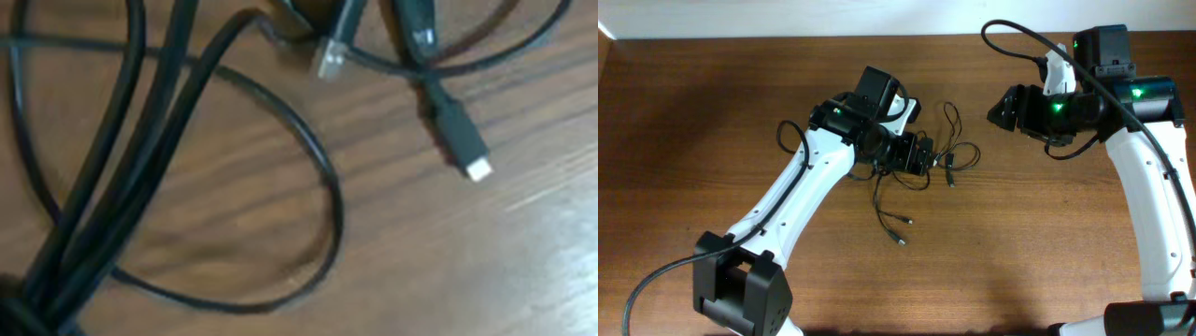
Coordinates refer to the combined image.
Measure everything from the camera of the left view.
Say the depth of the surface at (114, 303). Tell me briefly.
=> Its depth is about 23.9 cm.
The surface at (518, 205) is how far from the camera? Tell me briefly.
=> The depth is 26.8 cm.
Can you tell how far the surface at (3, 52) is from the camera? Tell me briefly.
=> 23.2 cm.
